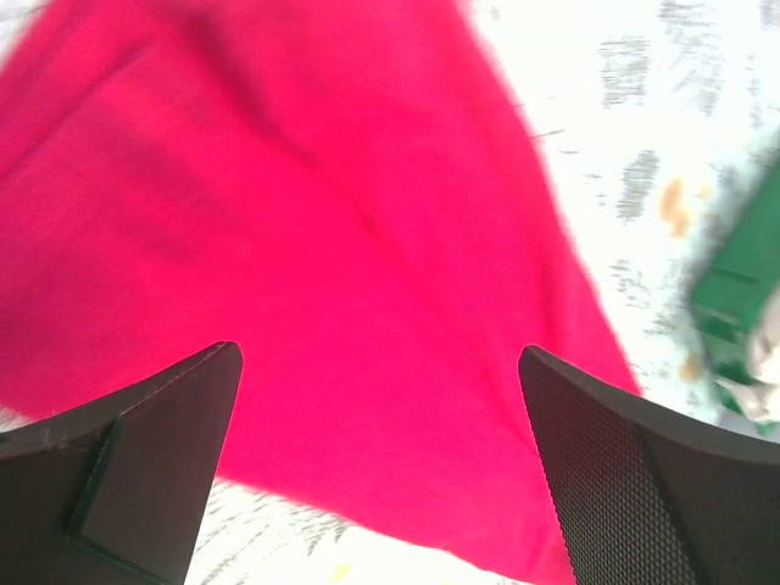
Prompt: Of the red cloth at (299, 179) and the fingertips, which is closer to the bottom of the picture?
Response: the fingertips

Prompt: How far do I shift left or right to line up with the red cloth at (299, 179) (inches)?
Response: 1.3 to the left

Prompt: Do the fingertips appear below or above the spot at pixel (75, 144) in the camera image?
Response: below

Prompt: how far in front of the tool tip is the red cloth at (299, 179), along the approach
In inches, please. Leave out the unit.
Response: 3.1

